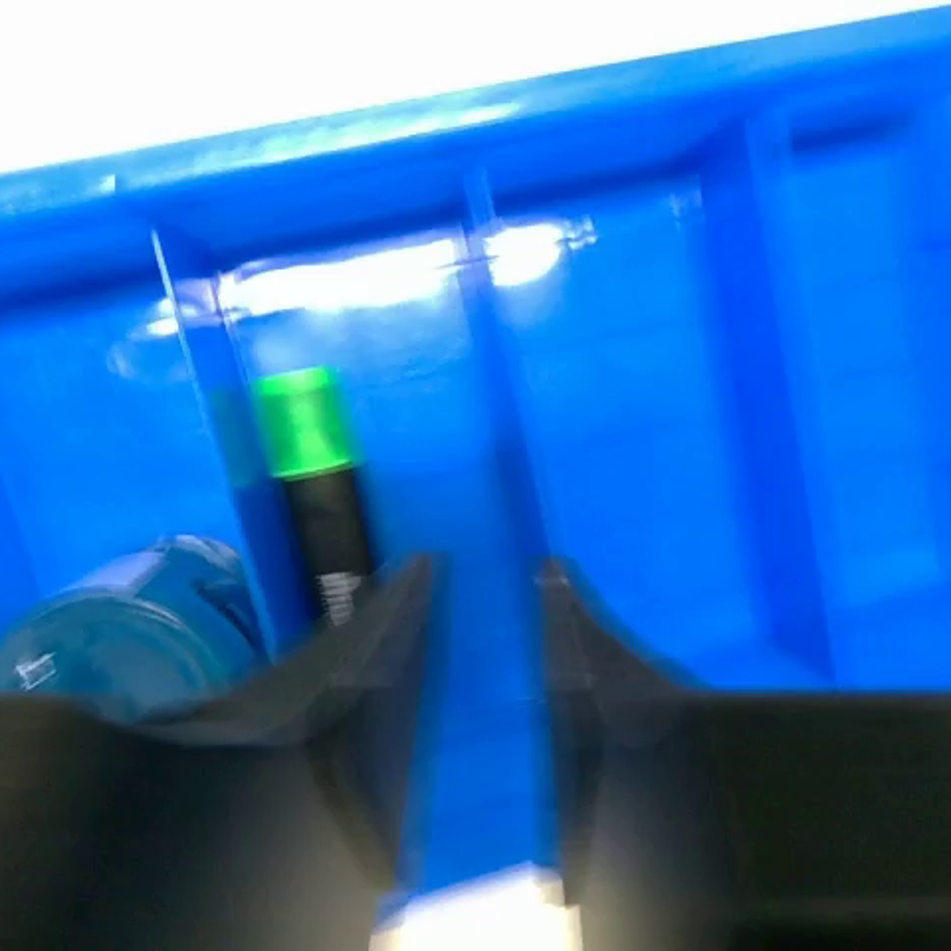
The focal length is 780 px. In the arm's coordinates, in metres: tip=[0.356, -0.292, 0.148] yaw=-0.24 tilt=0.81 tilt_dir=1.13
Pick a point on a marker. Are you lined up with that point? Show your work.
Marker: pixel (314, 486)
Going straight down, the gripper lands at: (427, 495)
Offset right in the picture ≈ -0.037 m
Offset up in the picture ≈ 0.005 m
Picture right, in the arm's axes = (cos(yaw), sin(yaw)) = (cos(-0.24), sin(-0.24)) = (0.971, -0.238)
Picture up, in the arm's axes = (-sin(yaw), cos(yaw)) = (0.238, 0.971)
Move = offset right × picture right + offset up × picture up = -0.037 × (0.971, -0.238) + 0.005 × (0.238, 0.971) = (-0.035, 0.014) m
Goal = tip + move = (0.356, -0.292) + (-0.035, 0.014) = (0.321, -0.278) m
Distance to move = √((-0.035)² + 0.014²) = 0.038 m
Lined up (within 0.02 m)? 0.038 ≥ 0.02, so no
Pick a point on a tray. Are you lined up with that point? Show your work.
Tray: pixel (924, 298)
Going straight down, the gripper lands at: (427, 495)
Offset right in the picture ≈ 0.182 m
Offset up in the picture ≈ 0.071 m
Picture right, in the arm's axes = (cos(yaw), sin(yaw)) = (cos(-0.24), sin(-0.24)) = (0.971, -0.238)
Picture up, in the arm's axes = (-sin(yaw), cos(yaw)) = (0.238, 0.971)
Move = offset right × picture right + offset up × picture up = 0.182 × (0.971, -0.238) + 0.071 × (0.238, 0.971) = (0.194, 0.026) m
Goal = tip + move = (0.356, -0.292) + (0.194, 0.026) = (0.550, -0.266) m
Distance to move = √(0.194² + 0.026²) = 0.196 m
Lined up (within 0.02 m)? 0.196 ≥ 0.02, so no
